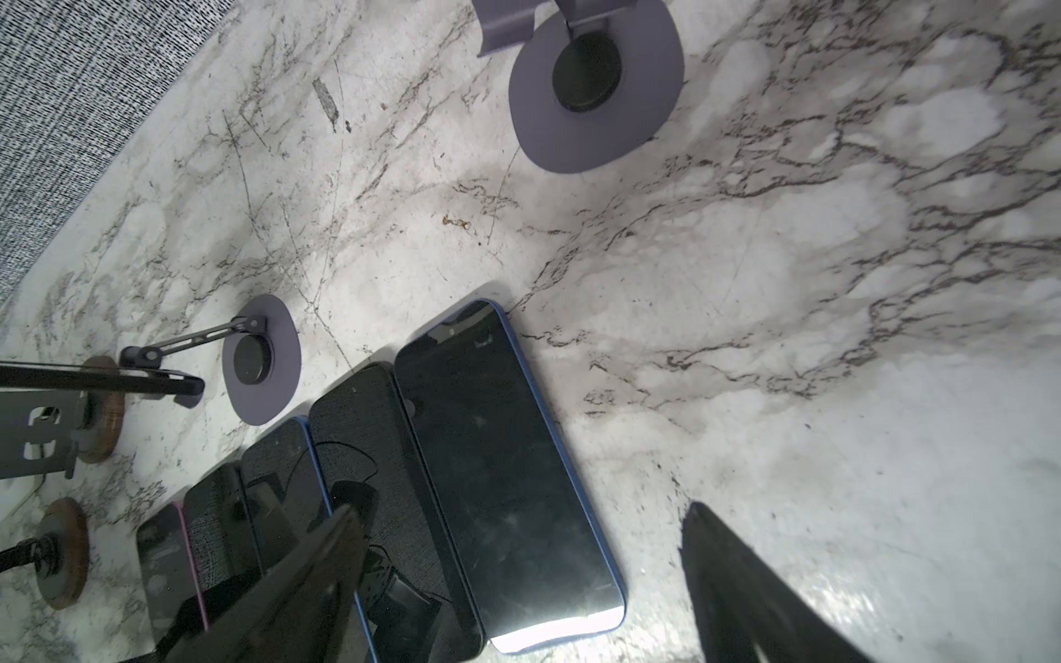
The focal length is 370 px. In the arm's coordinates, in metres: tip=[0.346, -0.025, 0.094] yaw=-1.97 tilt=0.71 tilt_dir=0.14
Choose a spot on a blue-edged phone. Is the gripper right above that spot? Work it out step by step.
Blue-edged phone: at (514, 505)
Where the gripper would land: (583, 457)
Gap right in the image: about -0.031 m
Gap up in the image: about -0.021 m
Image right, in the arm's axes = (cos(yaw), sin(yaw)) = (cos(-1.97), sin(-1.97)) = (-0.389, -0.921)
Image up, in the arm's axes = (-sin(yaw), cos(yaw)) = (0.921, -0.389)
Move = gap right * image right + gap up * image up = -0.031 * (-0.389, -0.921) + (-0.021) * (0.921, -0.389) = (-0.007, 0.037) m
Target = tip + move = (0.346, -0.025) + (-0.007, 0.037) = (0.339, 0.012) m
Distance to move = sqrt((-0.007)^2 + 0.037^2) = 0.038 m
Lined up (within 0.02 m)? 0.038 >= 0.02, so no
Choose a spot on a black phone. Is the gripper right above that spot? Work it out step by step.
Black phone: at (174, 611)
Where the gripper would land: (583, 457)
Gap right in the image: about -0.305 m
Gap up in the image: about -0.126 m
Image right, in the arm's axes = (cos(yaw), sin(yaw)) = (cos(-1.97), sin(-1.97)) = (-0.389, -0.921)
Image up, in the arm's axes = (-sin(yaw), cos(yaw)) = (0.921, -0.389)
Move = gap right * image right + gap up * image up = -0.305 * (-0.389, -0.921) + (-0.126) * (0.921, -0.389) = (0.003, 0.330) m
Target = tip + move = (0.346, -0.025) + (0.003, 0.330) = (0.349, 0.305) m
Distance to move = sqrt(0.003^2 + 0.330^2) = 0.330 m
Lined up (within 0.02 m)? 0.330 >= 0.02, so no
